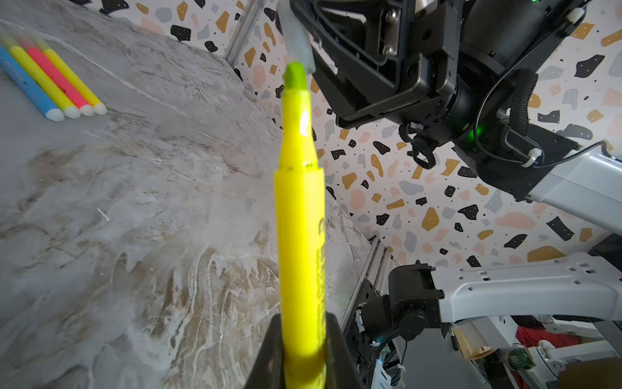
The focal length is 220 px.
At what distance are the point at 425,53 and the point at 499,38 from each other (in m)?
0.094

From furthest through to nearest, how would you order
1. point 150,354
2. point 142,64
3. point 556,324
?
point 556,324 → point 142,64 → point 150,354

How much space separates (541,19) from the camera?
16.6 centimetres

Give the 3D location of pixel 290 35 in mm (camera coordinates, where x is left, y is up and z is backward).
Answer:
(10, 94, -131)

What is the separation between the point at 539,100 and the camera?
473mm

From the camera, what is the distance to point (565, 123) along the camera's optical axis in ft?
1.526

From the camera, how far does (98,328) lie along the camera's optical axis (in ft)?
0.619

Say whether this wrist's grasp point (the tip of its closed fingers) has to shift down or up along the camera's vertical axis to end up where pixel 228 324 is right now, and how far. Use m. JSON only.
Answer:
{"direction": "down", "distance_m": 0.082}

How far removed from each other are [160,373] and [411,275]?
341mm

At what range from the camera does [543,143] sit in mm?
201

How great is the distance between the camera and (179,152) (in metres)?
0.356

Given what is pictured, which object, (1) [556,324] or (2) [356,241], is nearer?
(2) [356,241]

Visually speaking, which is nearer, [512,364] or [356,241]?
[356,241]

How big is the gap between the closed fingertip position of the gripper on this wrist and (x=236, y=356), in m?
0.204

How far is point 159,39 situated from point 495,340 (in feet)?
3.625

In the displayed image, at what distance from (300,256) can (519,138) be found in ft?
0.799

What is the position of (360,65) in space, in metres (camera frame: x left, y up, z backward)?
(-0.033, 0.082, -0.138)

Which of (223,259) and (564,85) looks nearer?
(223,259)

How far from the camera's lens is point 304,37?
0.132 m

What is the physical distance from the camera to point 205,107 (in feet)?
1.561

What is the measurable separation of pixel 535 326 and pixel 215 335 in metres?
1.281

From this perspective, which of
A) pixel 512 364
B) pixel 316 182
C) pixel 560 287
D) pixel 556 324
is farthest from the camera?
pixel 556 324

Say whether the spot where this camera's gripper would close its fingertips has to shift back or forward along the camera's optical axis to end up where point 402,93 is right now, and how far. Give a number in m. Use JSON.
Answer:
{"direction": "forward", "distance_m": 0.049}

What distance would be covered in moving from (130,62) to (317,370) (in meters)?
0.548

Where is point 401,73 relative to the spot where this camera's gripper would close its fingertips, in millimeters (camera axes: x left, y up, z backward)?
(-63, 133, -52)

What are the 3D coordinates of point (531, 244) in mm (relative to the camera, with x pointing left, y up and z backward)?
(-554, -91, -540)

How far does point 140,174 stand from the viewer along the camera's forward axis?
0.292 metres
